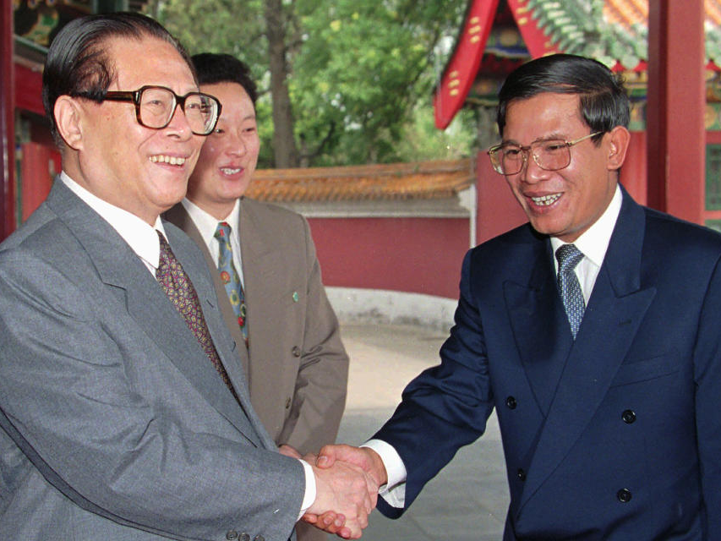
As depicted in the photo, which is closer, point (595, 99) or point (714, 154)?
point (595, 99)

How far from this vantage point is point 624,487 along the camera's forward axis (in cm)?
176

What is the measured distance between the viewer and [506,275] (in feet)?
6.72

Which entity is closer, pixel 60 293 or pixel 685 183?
pixel 60 293

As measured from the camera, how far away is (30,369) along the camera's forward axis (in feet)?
4.51

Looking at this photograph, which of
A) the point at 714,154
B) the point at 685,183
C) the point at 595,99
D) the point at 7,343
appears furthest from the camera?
the point at 714,154

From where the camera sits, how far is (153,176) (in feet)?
5.36

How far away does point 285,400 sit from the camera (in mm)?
2542

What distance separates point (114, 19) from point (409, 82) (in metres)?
17.2

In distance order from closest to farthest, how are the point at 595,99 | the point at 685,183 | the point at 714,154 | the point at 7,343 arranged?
the point at 7,343
the point at 595,99
the point at 685,183
the point at 714,154

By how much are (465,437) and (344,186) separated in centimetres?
1137

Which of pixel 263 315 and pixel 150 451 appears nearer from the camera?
pixel 150 451

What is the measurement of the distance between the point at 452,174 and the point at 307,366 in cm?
922

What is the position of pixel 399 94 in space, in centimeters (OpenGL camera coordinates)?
(85, 386, -1861)

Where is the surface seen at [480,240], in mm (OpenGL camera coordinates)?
(1516, 379, -10745)

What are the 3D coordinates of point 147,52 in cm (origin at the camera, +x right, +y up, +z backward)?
(-41, 42, -161)

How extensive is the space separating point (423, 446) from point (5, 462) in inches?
40.7

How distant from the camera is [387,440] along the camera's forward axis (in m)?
2.16

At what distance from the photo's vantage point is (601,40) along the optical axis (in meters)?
7.27

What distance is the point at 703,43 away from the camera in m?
3.80

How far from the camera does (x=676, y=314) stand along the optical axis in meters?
1.76

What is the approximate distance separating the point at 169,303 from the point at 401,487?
875mm

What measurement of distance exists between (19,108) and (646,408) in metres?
8.36
